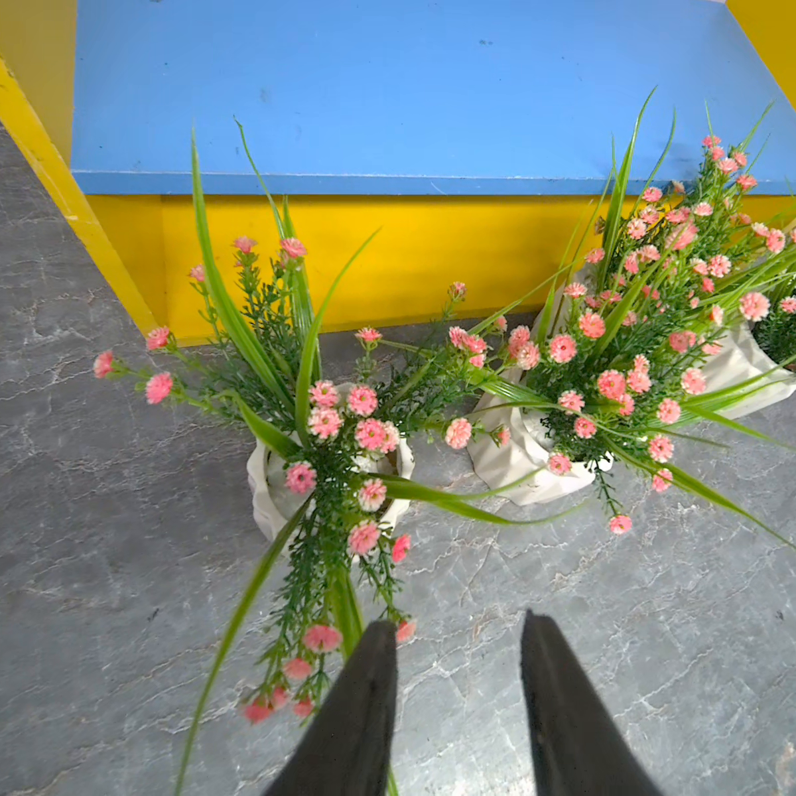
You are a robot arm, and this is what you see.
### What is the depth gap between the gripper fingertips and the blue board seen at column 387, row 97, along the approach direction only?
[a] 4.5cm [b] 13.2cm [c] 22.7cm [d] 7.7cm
c

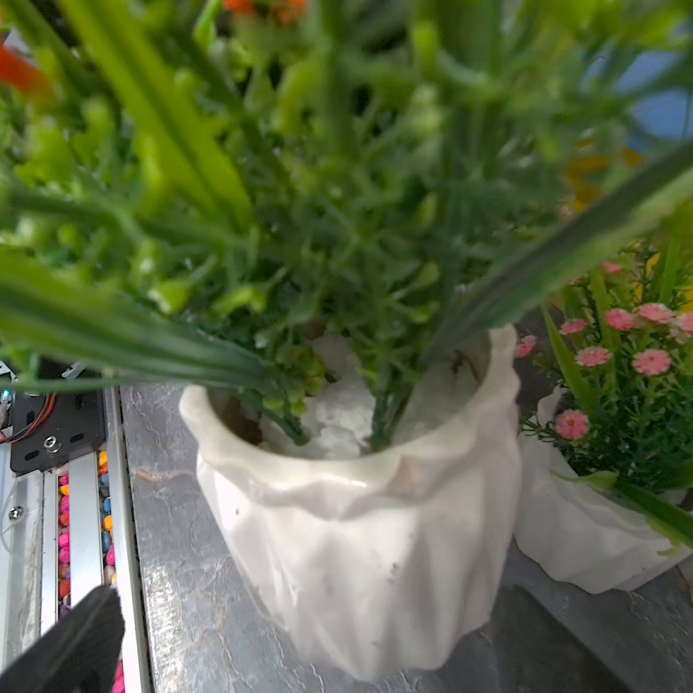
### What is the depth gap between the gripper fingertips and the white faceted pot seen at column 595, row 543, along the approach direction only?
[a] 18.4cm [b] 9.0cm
b

